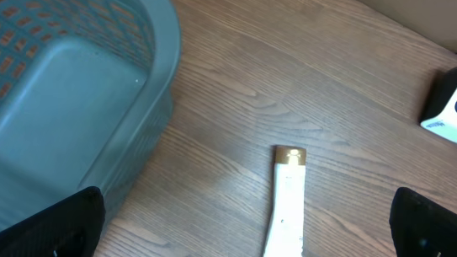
How far do I need to slide sideways to line up with the blue-grey basket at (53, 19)?

left 0.28 meters

How far forward of the tool tip is the blue-grey basket, along the tool axis?

0.34 meters

What vertical offset, in the gripper frame, lies between the blue-grey basket and the gripper's approach axis?

up 0.01 meters

